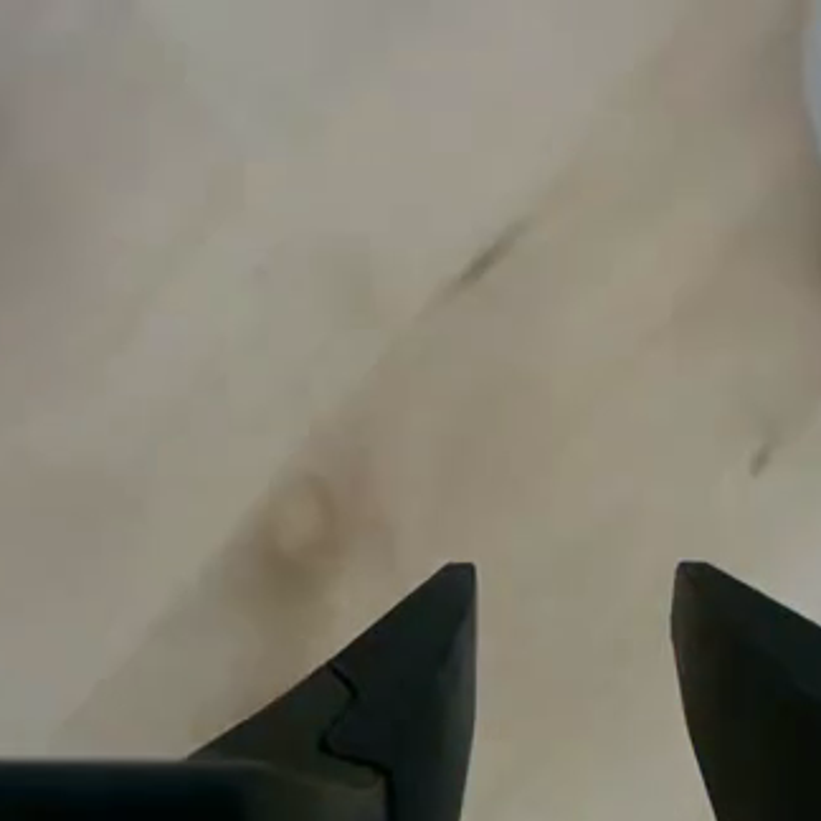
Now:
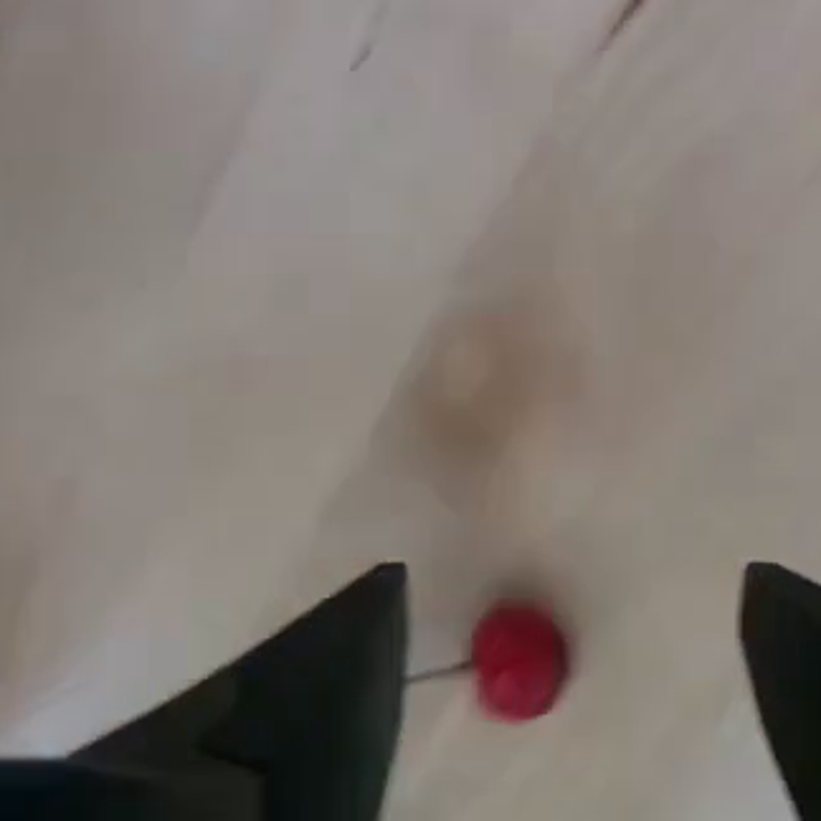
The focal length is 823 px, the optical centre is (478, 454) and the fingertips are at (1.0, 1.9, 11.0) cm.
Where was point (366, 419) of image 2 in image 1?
[204, 557]
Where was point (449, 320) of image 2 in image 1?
[291, 484]
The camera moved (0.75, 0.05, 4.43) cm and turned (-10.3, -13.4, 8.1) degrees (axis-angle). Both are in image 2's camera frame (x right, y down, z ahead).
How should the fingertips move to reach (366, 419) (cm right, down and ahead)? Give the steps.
Same point in image 1: (204, 557)
Lens distortion: small
Without the rotation = (204, 557) rotated by (10.3, 13.4, -8.1) degrees = (413, 429)
Shift in x = 413 − 366 = 47 px
Pixels from centre = 413 − 478 = -65 px
Depth = (focal length × move right − pixels from centre × move ahead) / shift = (823 × 0.75 − (-65) × 4.43) / 47 = (617.25 − (-287.95)) / 47 = 905.2 / 47 = 19.3 cm
Right of the camera = (x − centre x) × depth / focal length = (366 − 478) × 19.3 / 823 = -2.6 cm
Down from the camera = (y − centre y) × depth / focal length = (419 − 454) × 19.3 / 823 = -0.8 cm
From the fingertips = (right, down, depth) − fingertips = (-2.6, -0.8, 19.3) − (1.0, 1.9, 11.0) = (-3.6, -2.7, 8.3) cm
Between the fingers? no
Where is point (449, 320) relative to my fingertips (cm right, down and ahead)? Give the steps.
Same point in image 1: (291, 484)
Lens distortion: small
Without the rotation = (291, 484) rotated by (10.3, 13.4, -8.1) degrees = (481, 348)
Shift in x = 481 − 449 = 32 px
Pixels from centre = 481 − 478 = 3 px
Depth = (focal length × move right − pixels from centre × move ahead) / shift = (823 × 0.75 − 3 × 4.43) / 32 = (617.25 − 13.29) / 32 = 603.96 / 32 = 18.9 cm
Right of the camera = (x − centre x) × depth / focal length = (449 − 478) × 18.9 / 823 = -0.7 cm
Down from the camera = (y − centre y) × depth / focal length = (320 − 454) × 18.9 / 823 = -3.1 cm
From the fingertips = (right, down, depth) − fingertips = (-0.7, -3.1, 18.9) − (1.0, 1.9, 11.0) = (-1.7, -5.0, 7.9) cm
Between the fingers? no
